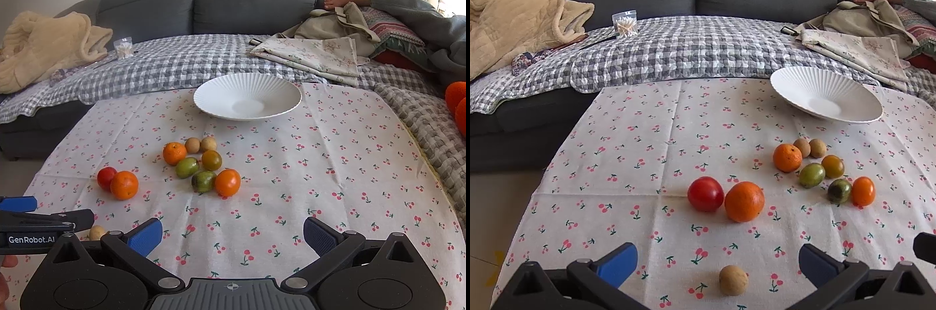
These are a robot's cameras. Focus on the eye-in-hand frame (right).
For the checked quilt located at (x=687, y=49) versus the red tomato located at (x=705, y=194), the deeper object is the checked quilt.
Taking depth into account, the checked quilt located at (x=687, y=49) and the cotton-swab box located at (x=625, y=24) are 11 inches apart.
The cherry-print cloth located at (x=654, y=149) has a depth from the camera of 14 inches.
